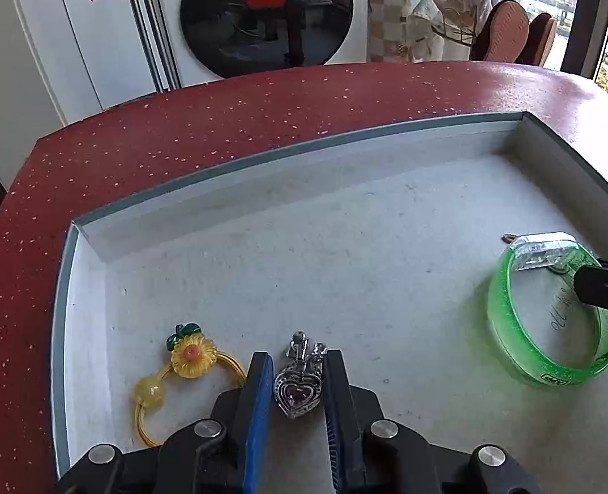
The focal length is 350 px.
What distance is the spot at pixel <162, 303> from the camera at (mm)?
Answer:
153 millimeters, roughly.
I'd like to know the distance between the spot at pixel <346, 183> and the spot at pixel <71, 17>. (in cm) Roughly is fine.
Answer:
They're about 104 centimeters apart.
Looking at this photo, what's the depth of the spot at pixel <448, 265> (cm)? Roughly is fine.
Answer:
Roughly 16 centimeters.
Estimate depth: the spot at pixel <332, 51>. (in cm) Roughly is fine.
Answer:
Around 99 centimeters.
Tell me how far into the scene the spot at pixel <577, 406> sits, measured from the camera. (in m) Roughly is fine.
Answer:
0.11 meters from the camera.
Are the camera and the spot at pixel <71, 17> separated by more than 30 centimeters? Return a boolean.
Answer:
True
